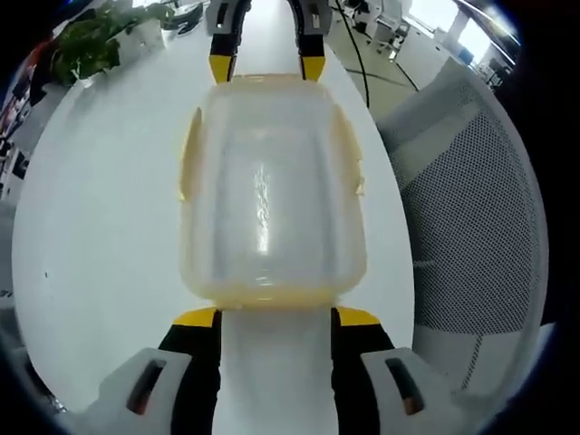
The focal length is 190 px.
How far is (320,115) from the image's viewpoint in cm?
22.0

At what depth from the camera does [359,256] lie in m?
0.177

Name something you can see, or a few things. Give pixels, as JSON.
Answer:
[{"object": "clear plastic container", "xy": [269, 190]}, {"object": "white bench", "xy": [100, 217]}, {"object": "grey mesh-backed chair", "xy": [471, 217]}, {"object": "leafy green plant", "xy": [91, 41]}]

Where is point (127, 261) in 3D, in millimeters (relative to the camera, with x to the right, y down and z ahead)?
(-175, 46, 158)

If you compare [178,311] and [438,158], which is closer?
[178,311]

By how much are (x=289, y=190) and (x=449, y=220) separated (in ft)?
0.653

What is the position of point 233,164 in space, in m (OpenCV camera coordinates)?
(-0.054, -0.059, 0.193)

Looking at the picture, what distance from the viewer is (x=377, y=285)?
0.560 ft

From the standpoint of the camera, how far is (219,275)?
0.538ft

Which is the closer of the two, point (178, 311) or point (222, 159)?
point (178, 311)

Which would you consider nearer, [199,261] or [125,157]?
[199,261]

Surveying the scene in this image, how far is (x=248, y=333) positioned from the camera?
15.2 centimetres

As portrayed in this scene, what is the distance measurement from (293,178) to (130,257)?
19.9cm

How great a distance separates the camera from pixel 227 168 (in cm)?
19.2

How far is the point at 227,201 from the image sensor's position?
0.599 ft

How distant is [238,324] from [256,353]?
0.110ft

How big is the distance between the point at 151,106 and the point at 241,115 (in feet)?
0.554

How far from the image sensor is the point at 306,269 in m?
0.171
